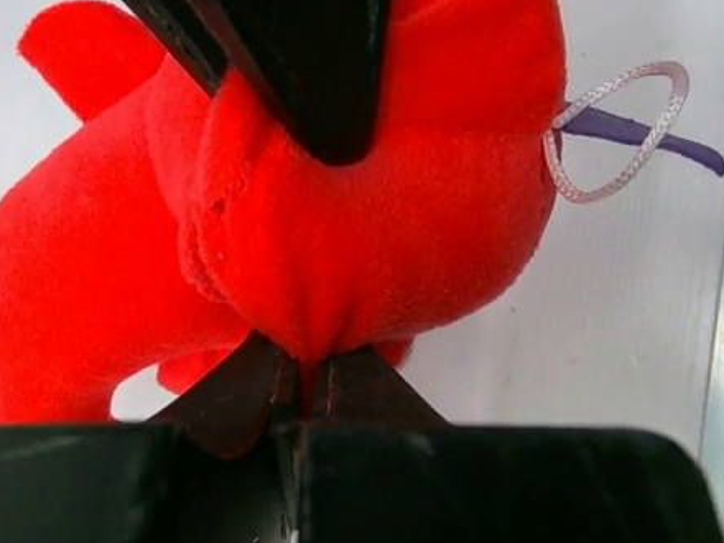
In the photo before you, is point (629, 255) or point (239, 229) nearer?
point (239, 229)

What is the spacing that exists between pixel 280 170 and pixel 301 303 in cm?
2.1

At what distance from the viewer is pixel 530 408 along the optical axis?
272 mm

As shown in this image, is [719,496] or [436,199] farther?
[719,496]

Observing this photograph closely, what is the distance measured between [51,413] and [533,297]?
0.644 feet

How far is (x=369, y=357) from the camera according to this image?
103 mm

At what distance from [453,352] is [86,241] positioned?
0.599ft

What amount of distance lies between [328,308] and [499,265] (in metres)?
0.032

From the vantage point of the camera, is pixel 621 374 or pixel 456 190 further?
pixel 621 374

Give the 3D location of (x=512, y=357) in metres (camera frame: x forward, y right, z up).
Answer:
(0.278, 0.064, -0.036)

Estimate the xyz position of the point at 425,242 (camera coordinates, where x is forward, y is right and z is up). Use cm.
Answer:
(10.3, 1.0, 0.5)

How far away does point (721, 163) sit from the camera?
26.9 centimetres

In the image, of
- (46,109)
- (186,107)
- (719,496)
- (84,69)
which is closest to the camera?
(186,107)

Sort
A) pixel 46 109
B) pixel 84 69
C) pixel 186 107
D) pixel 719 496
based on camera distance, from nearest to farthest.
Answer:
pixel 186 107 → pixel 84 69 → pixel 719 496 → pixel 46 109

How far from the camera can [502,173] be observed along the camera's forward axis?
107 millimetres

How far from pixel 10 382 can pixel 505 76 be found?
0.131 meters

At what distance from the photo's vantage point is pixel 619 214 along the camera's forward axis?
10.96 inches

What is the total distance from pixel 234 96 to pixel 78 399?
96mm

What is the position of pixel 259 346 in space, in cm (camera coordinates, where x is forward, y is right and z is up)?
(10.7, -1.7, -1.2)

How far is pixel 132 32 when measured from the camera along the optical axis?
0.160 m

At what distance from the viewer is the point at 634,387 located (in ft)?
0.860

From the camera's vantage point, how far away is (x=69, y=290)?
0.465 feet

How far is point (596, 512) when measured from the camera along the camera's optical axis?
32 mm
